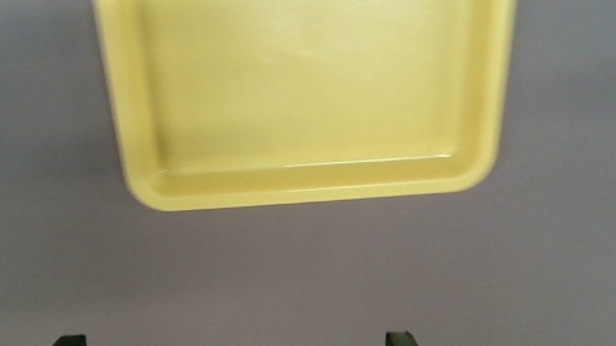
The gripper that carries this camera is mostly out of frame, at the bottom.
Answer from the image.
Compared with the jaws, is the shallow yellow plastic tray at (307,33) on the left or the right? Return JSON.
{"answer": "right"}
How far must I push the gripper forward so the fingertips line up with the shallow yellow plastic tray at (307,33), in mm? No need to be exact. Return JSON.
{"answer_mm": 287}
